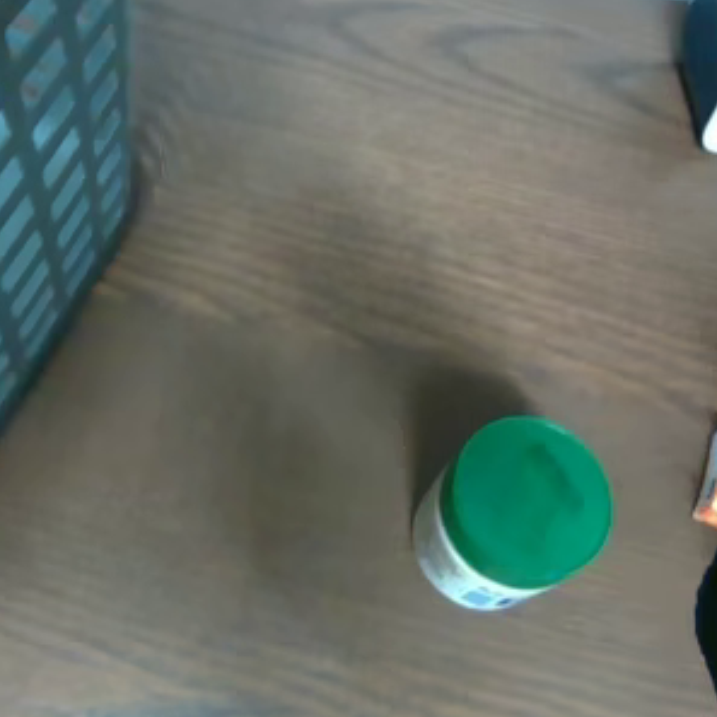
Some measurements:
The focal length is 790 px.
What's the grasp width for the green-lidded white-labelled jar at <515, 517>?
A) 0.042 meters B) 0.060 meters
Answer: B
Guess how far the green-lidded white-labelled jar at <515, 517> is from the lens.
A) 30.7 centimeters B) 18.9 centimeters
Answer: A
